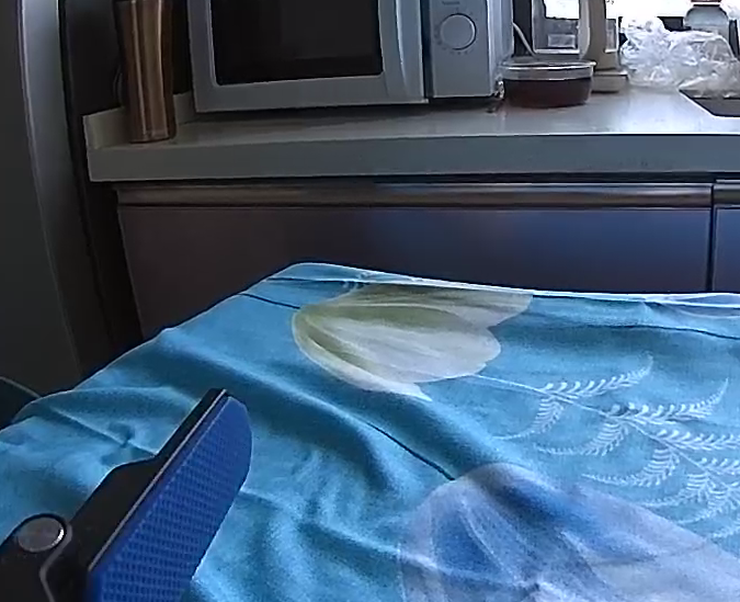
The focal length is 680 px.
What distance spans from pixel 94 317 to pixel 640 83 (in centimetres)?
85.9

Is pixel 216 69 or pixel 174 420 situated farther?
pixel 216 69

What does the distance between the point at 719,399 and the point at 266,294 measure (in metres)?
0.315

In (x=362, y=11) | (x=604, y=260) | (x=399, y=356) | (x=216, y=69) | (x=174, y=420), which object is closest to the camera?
(x=174, y=420)

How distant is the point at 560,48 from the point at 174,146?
24.36 inches

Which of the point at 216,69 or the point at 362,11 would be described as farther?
the point at 216,69

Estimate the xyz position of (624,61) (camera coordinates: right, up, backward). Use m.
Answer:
(0.395, 0.376, -0.960)

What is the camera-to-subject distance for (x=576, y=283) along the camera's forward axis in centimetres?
64.6

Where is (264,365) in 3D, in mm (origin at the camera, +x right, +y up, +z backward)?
(-62, -38, -389)

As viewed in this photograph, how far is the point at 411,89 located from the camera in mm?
780

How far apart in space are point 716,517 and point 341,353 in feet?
0.755

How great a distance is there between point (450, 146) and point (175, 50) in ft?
1.582

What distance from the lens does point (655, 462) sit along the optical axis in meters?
0.267

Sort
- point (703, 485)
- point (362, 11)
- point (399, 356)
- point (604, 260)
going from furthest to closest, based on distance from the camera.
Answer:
point (362, 11) > point (604, 260) > point (399, 356) > point (703, 485)

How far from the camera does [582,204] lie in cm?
61.4

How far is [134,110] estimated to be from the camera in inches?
30.37

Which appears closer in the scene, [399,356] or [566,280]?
[399,356]

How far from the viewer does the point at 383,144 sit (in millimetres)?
659

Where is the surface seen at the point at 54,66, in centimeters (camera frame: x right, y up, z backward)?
(-38.6, 25.5, -70.2)

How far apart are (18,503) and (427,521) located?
0.619 feet

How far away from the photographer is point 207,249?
0.762 m

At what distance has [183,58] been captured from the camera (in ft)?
2.948

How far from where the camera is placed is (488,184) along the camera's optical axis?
64.1cm
